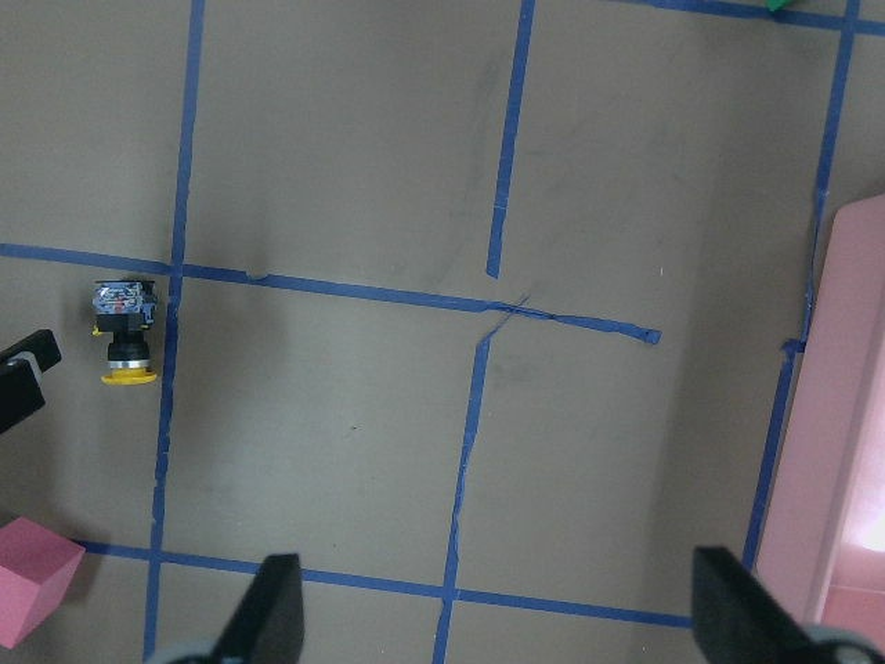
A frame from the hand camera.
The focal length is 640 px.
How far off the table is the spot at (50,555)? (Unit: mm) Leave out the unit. 25
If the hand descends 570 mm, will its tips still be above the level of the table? no
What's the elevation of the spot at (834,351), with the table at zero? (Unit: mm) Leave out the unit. 47
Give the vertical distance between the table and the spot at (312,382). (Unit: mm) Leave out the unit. 0
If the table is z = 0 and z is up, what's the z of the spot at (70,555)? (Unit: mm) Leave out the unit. 16
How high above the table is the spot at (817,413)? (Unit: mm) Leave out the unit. 44
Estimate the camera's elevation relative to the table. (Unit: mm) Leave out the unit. 495
